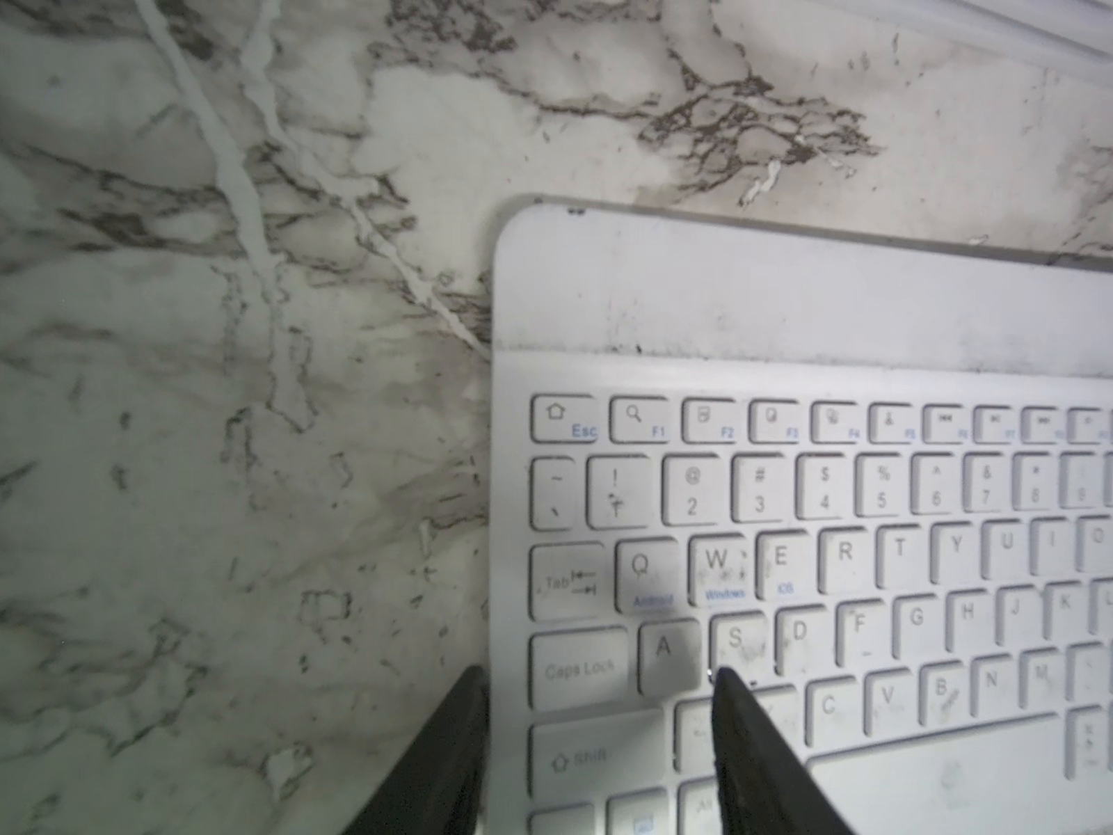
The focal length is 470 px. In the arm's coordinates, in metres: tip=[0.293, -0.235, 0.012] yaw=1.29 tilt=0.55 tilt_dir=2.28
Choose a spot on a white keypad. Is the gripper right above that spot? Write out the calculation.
White keypad: at (851, 550)
Going straight down, the gripper lands at: (594, 689)
Offset right in the image: about 0.059 m
Offset up in the image: about 0.024 m
Image right, in the arm's axes = (cos(yaw), sin(yaw)) = (cos(1.29), sin(1.29)) = (0.277, 0.961)
Image up, in the arm's axes = (-sin(yaw), cos(yaw)) = (-0.961, 0.277)
Move = offset right * image right + offset up * image up = 0.059 * (0.277, 0.961) + 0.024 * (-0.961, 0.277) = (-0.007, 0.063) m
Goal = tip + move = (0.293, -0.235) + (-0.007, 0.063) = (0.286, -0.172) m
Distance to move = sqrt((-0.007)^2 + 0.063^2) = 0.063 m
Lined up (within 0.02 m)? 0.063 >= 0.02, so no
